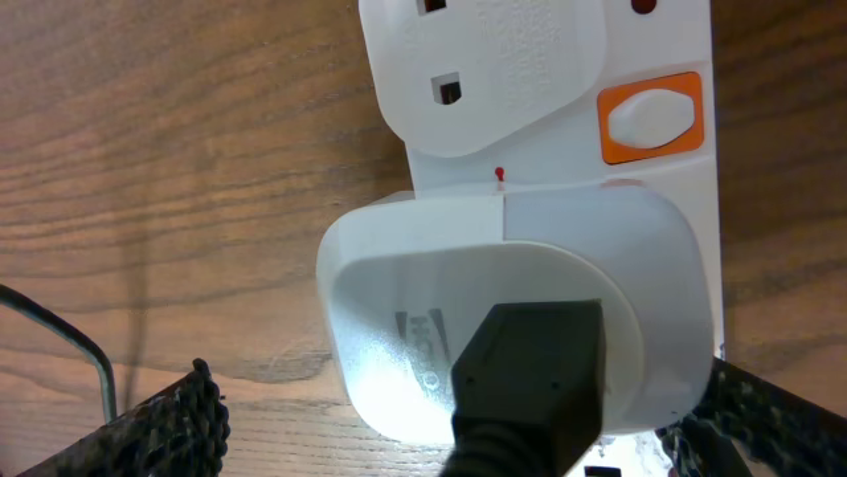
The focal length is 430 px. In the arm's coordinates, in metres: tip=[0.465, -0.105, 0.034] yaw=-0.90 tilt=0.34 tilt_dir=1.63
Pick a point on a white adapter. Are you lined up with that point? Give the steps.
White adapter: at (545, 93)
Spot straight below the gripper: (418, 394)
Gap right in the image ~ 0.023 m
Gap up in the image ~ 0.064 m
Image right, in the arm's axes = (cos(yaw), sin(yaw)) = (cos(-0.90), sin(-0.90)) = (0.622, -0.783)
Image up, in the arm's axes = (-sin(yaw), cos(yaw)) = (0.783, 0.622)
Move = gap right * image right + gap up * image up = 0.023 * (0.622, -0.783) + 0.064 * (0.783, 0.622) = (0.064, 0.022) m
Goal = tip + move = (0.465, -0.105) + (0.064, 0.022) = (0.529, -0.083) m
Length of the move = sqrt(0.064**2 + 0.022**2) = 0.068 m
Lined up (within 0.02 m)? 0.068 >= 0.02, so no
